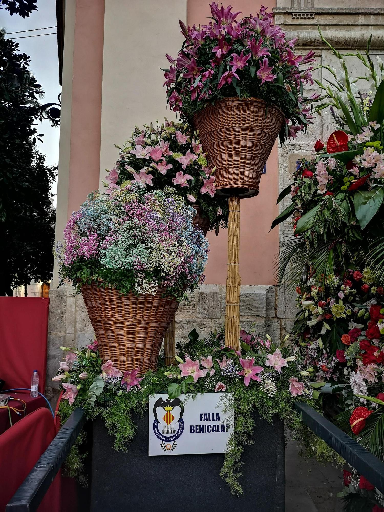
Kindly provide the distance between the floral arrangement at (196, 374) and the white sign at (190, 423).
around 25 cm
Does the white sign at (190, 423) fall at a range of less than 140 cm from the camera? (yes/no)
no
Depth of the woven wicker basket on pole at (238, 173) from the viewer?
around 320 cm
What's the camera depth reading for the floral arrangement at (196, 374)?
around 297 cm
